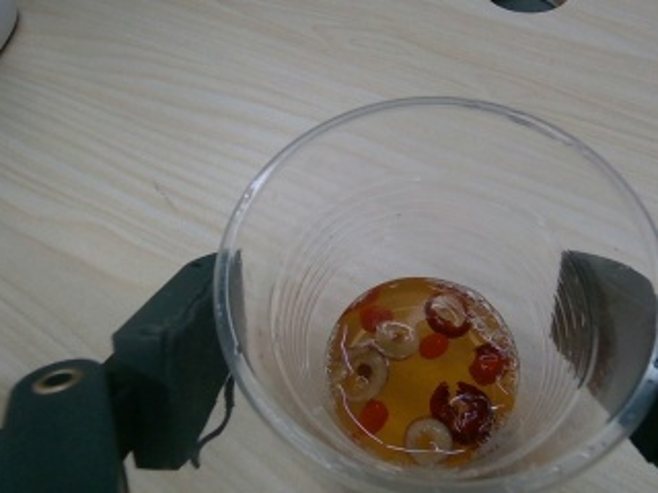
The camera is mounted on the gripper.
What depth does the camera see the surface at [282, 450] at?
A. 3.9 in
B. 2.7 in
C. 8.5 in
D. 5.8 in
D. 5.8 in
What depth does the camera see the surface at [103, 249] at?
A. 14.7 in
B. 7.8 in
B. 7.8 in
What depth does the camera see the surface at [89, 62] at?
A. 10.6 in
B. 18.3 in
A. 10.6 in
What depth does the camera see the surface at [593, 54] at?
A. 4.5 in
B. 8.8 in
B. 8.8 in
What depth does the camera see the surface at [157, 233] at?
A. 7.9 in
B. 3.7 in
A. 7.9 in
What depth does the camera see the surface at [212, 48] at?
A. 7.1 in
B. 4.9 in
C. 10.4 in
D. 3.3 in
C. 10.4 in
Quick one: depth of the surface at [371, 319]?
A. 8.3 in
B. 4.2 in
B. 4.2 in
